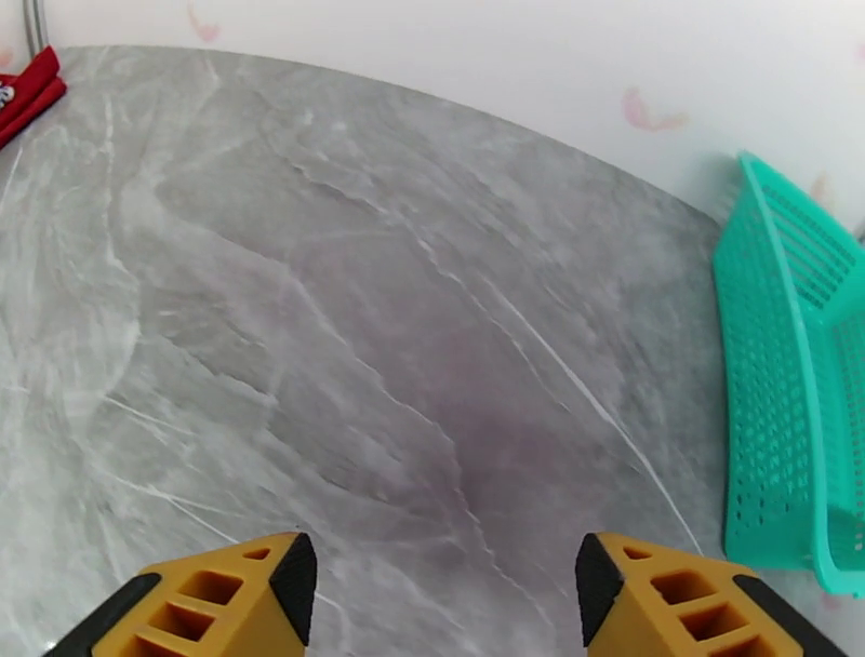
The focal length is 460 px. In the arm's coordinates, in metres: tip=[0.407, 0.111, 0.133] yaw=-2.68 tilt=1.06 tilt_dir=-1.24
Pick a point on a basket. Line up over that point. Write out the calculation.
Basket: at (800, 350)
Where the gripper would land: (390, 573)
Offset right in the picture ~ 0.199 m
Offset up in the picture ~ 0.084 m
Picture right, in the arm's axes = (cos(yaw), sin(yaw)) = (cos(-2.68), sin(-2.68)) = (-0.895, -0.445)
Picture up, in the arm's axes = (-sin(yaw), cos(yaw)) = (0.445, -0.895)
Move = offset right * picture right + offset up * picture up = 0.199 * (-0.895, -0.445) + 0.084 * (0.445, -0.895) = (-0.141, -0.164) m
Target = tip + move = (0.407, 0.111) + (-0.141, -0.164) = (0.266, -0.053) m
Distance to move = sqrt((-0.141)**2 + (-0.164)**2) = 0.216 m
Lined up to begin with (within 0.02 m)? 0.216 >= 0.02, so no
